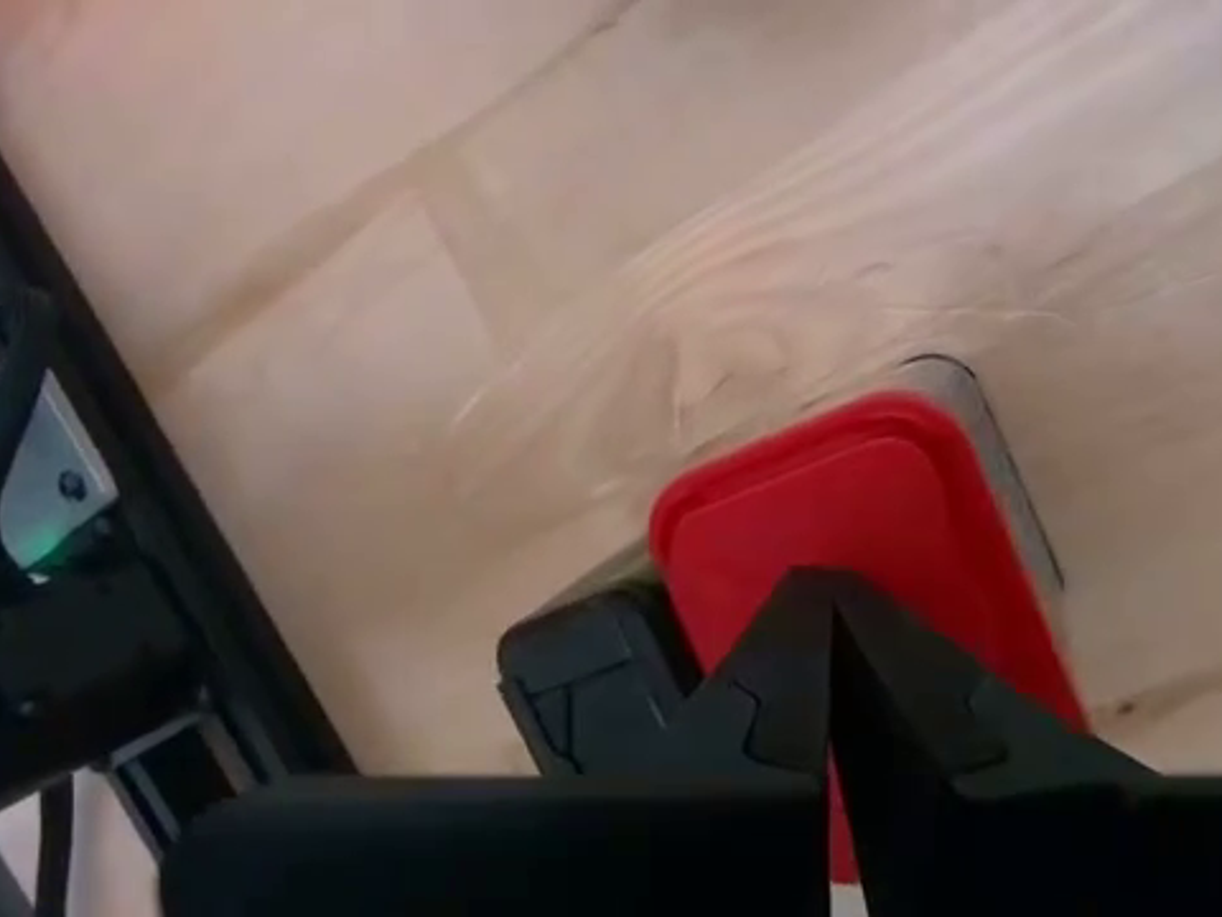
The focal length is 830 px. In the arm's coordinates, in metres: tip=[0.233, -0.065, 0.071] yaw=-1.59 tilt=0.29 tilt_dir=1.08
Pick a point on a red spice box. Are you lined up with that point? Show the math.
Red spice box: pixel (871, 561)
Spot straight below the gripper: (877, 473)
Error right in the picture ≈ 0.007 m
Error up in the picture ≈ 0.007 m (as if seen from straight overhead; perspective puts the point's pixel below the landing spot)
Picture right, in the arm's axes = (cos(yaw), sin(yaw)) = (cos(-1.59), sin(-1.59)) = (-0.019, -1.000)
Picture up, in the arm's axes = (-sin(yaw), cos(yaw)) = (1.000, -0.019)
Move = error right × picture right + error up × picture up = 0.007 × (-0.019, -1.000) + 0.007 × (1.000, -0.019) = (0.007, -0.007) m
Target = tip + move = (0.233, -0.065) + (0.007, -0.007) = (0.240, -0.072) m
Distance to move = √(0.007² + (-0.007)²) = 0.010 m
Lined up (within 0.02 m)? 0.010 < 0.02, so yes
